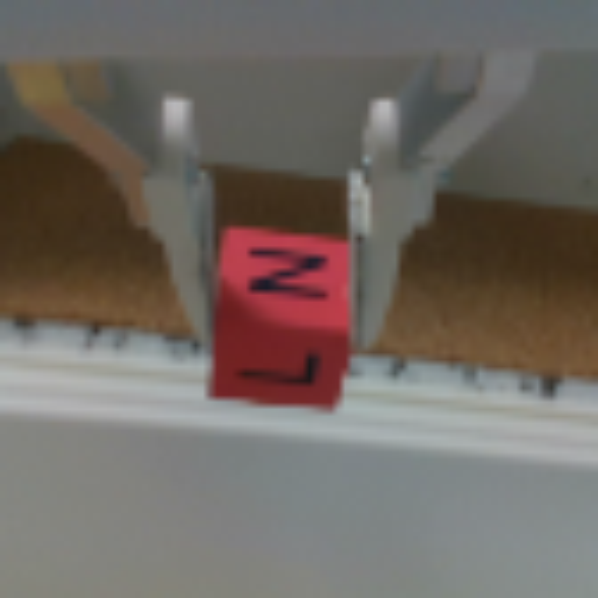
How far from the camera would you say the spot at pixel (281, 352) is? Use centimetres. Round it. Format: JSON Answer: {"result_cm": 20}
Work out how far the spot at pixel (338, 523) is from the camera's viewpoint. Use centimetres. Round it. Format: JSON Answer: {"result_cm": 29}
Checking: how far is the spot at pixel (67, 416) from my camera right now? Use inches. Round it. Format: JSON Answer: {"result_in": 11}
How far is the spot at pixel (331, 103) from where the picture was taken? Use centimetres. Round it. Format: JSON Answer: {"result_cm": 57}
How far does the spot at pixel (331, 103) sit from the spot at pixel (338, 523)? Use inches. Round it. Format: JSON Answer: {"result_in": 14}
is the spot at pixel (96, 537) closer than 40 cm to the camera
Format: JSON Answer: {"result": true}
